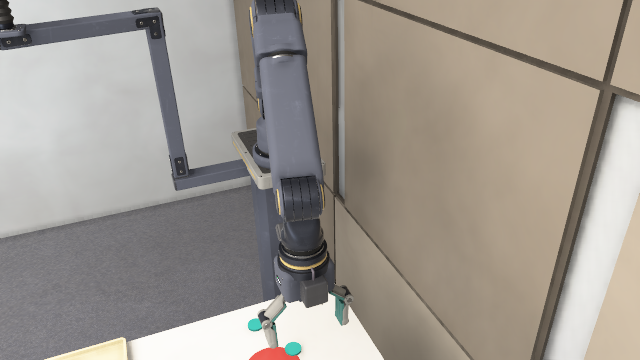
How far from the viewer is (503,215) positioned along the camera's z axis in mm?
896

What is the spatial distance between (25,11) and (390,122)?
1.850 metres

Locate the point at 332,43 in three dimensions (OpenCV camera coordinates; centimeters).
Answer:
(3.6, -39.5, 146.3)

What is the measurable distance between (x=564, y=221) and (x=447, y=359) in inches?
22.49

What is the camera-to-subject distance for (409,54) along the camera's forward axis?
1078 mm

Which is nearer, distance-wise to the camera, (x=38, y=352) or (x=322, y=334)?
(x=322, y=334)

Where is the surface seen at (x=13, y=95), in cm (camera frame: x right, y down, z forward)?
(-141.3, -39.0, 233.2)

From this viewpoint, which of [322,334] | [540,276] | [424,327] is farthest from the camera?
[424,327]

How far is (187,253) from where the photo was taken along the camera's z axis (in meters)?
2.458

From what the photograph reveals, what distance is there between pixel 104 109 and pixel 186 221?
0.700 m

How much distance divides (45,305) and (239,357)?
159.0cm

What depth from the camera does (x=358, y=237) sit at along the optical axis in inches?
62.14

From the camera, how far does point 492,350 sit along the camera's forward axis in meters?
1.016

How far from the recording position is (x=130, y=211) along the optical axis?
2.800m

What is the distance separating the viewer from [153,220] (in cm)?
271.6

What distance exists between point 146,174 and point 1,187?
26.81 inches

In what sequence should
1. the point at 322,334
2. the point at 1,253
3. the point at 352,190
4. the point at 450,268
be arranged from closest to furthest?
1. the point at 322,334
2. the point at 450,268
3. the point at 352,190
4. the point at 1,253

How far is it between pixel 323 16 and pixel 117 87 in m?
1.429

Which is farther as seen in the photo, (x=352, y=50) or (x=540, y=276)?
(x=352, y=50)

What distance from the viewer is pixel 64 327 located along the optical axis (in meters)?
2.053

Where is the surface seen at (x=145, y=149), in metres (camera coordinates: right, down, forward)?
(-0.925, -0.162, 2.683)

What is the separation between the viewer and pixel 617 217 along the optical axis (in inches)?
27.60
